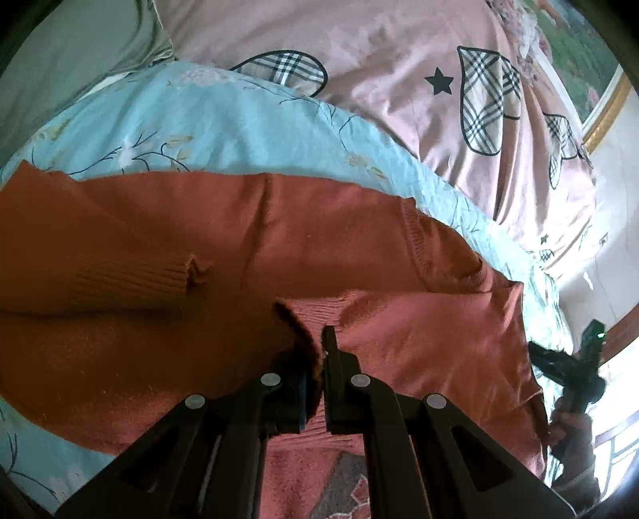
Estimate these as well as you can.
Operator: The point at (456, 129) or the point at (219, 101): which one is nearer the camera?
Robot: the point at (219, 101)
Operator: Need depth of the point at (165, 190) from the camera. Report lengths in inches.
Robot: ~5.5 in
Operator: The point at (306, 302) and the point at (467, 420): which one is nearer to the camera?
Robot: the point at (467, 420)
